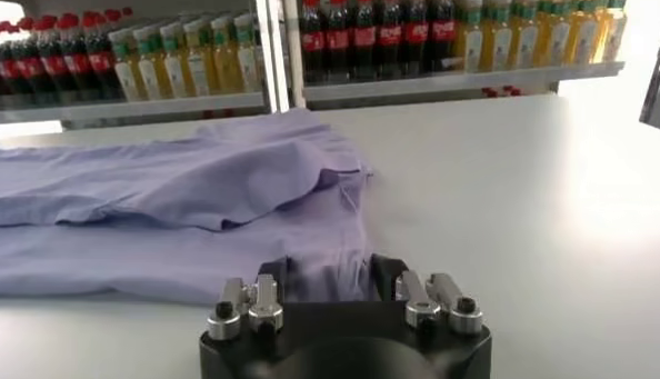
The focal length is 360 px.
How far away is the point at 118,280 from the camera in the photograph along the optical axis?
0.228 m

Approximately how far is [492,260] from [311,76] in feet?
2.903

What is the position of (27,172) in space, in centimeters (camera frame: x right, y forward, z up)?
(-36.0, 42.2, 2.0)

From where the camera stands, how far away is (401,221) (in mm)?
283

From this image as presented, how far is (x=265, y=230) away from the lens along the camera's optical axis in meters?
0.274

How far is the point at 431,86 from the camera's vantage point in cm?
100.6

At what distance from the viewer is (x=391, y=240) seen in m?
0.261

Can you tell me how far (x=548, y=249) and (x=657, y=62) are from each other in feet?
3.258

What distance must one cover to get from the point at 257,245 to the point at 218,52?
90.5 centimetres

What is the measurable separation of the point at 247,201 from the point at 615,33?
1115 millimetres

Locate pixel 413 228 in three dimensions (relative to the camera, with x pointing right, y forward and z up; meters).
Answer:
(0.063, 0.274, -0.029)

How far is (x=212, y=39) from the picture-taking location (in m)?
1.027

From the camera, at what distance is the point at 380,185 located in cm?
33.7

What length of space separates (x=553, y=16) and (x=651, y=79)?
0.953ft

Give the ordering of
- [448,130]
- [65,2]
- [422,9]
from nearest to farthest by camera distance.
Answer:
[448,130] < [422,9] < [65,2]

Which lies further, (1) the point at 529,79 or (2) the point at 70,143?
(1) the point at 529,79

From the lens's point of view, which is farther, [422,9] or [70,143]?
[422,9]

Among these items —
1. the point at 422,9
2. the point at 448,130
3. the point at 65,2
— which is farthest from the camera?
the point at 65,2

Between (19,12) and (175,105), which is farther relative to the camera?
(19,12)

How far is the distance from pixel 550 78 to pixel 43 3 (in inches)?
65.63

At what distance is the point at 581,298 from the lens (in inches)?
8.07

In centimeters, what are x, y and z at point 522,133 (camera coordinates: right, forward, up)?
(22.2, 42.2, 6.4)

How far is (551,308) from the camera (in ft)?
0.656
